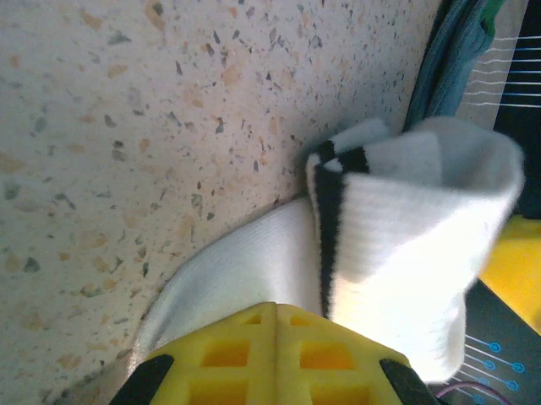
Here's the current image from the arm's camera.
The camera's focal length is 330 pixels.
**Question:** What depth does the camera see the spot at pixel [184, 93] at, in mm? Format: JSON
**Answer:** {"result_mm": 66}

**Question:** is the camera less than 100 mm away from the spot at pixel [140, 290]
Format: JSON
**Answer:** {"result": true}

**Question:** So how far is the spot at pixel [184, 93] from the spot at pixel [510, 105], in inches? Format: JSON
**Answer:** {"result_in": 26.7}

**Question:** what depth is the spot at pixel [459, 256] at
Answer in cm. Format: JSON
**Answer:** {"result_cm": 9.4}

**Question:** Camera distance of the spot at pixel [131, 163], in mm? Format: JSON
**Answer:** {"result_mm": 61}

